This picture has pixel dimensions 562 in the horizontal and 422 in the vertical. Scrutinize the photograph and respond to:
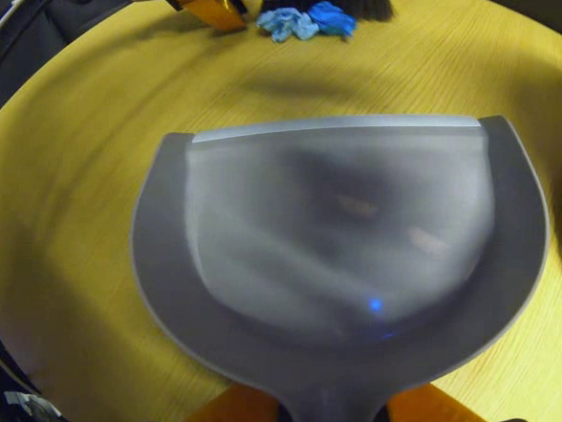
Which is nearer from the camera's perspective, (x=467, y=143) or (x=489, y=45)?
(x=467, y=143)

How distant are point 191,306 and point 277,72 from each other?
19.9 cm

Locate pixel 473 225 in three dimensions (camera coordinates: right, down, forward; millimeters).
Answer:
(100, 7, 137)

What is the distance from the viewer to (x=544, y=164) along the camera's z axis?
155 millimetres

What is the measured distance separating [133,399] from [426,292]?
19.1 cm

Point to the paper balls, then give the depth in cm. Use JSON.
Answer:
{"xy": [306, 22], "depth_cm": 22.7}

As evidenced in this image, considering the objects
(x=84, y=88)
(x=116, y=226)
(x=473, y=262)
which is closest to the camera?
(x=473, y=262)

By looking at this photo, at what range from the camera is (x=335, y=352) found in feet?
0.412

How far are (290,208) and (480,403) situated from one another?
16.4cm

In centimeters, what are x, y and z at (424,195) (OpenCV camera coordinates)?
(7.5, -1.0, 14.7)

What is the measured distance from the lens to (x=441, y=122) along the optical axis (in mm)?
149

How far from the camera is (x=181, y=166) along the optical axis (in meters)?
0.177

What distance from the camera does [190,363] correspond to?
5.81 inches

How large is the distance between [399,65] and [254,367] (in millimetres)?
251

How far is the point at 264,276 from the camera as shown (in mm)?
152

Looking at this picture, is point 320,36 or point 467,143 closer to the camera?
point 467,143

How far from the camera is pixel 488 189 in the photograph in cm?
14.0

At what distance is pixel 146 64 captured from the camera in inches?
10.45
